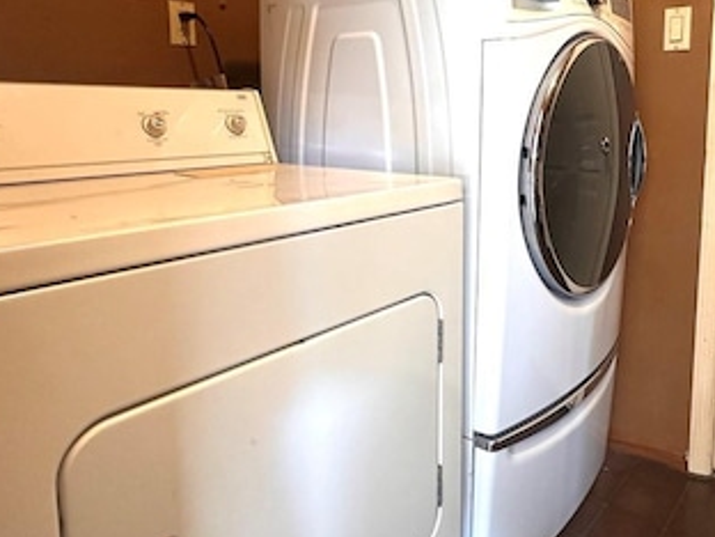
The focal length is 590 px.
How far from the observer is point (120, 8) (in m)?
1.42

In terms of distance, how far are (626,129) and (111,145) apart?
3.61 ft

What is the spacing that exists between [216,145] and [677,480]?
150 cm

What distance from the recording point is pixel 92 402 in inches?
24.3

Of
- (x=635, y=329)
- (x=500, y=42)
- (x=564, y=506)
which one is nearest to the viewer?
(x=500, y=42)

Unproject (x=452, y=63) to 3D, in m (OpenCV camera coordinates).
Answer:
(0.18, -0.38, 1.03)

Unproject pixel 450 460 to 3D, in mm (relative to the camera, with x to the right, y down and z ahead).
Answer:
(173, 322, 1081)

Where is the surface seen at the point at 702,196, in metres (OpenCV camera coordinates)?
(0.94, -0.20, 1.48)

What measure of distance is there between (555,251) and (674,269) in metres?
0.65

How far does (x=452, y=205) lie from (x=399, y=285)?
179 millimetres

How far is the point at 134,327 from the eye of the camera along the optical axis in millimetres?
626

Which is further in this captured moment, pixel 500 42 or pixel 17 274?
pixel 500 42

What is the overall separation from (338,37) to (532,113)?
45cm

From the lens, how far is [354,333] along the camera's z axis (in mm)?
834

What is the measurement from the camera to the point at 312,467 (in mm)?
831

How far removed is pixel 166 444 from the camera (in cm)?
68

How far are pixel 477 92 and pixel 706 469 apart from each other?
1313mm

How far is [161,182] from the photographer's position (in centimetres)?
100

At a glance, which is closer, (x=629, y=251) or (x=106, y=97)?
(x=106, y=97)

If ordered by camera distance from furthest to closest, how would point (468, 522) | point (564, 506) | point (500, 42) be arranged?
1. point (564, 506)
2. point (468, 522)
3. point (500, 42)

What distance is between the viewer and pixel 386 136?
1.17 meters

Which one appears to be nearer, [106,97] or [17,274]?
[17,274]

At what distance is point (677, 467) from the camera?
168 centimetres
